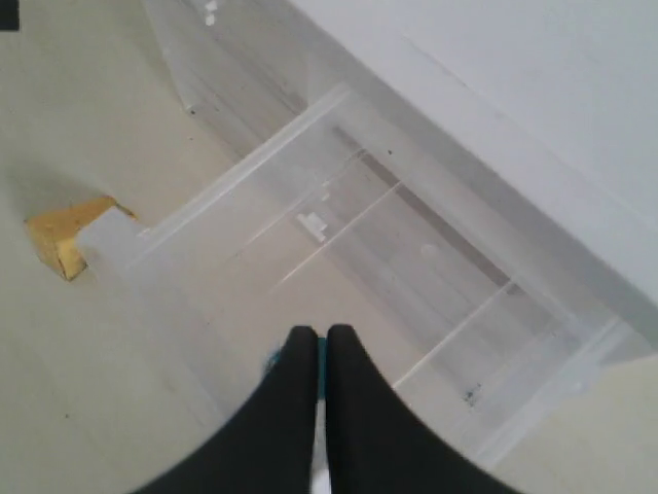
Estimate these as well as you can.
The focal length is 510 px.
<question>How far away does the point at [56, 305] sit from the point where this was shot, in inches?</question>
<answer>roughly 15.0 in</answer>
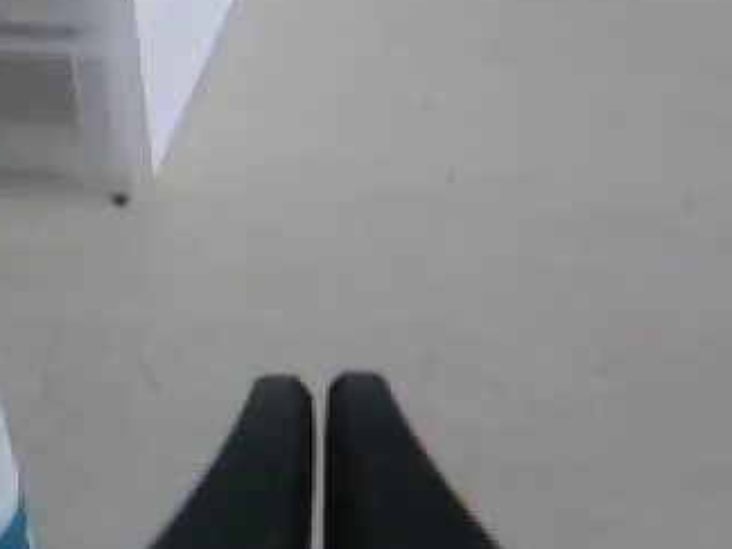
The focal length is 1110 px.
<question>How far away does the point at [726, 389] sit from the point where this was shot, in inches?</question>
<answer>roughly 15.4 in</answer>
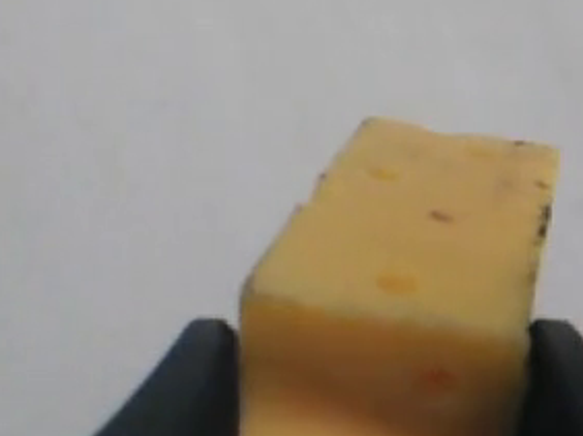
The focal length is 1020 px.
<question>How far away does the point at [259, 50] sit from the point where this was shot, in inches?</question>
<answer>roughly 17.7 in</answer>
